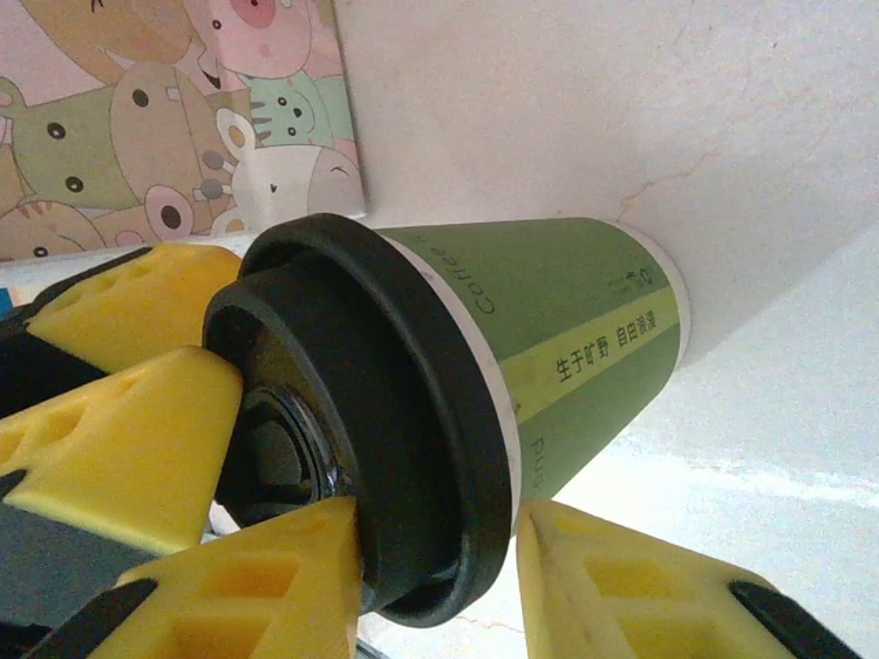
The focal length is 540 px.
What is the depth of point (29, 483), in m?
0.087
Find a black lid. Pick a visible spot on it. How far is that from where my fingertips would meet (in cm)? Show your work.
Where the fingertips would meet: pixel (444, 522), depth ≈ 9.4 cm
Black lid: pixel (359, 364), depth ≈ 8.2 cm
Ahead = object depth - fingertip depth = 8.2 - 9.4 = -1.2 cm
Right of the fingertips ≈ -1.3 cm
Down from the fingertips ≈ -2.8 cm
Distance = √(ahead² + right² + down²) = √((-1.2)² + (-1.3)² + (-2.8)²) = 3.3 cm
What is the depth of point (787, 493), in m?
0.151
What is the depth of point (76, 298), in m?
0.149
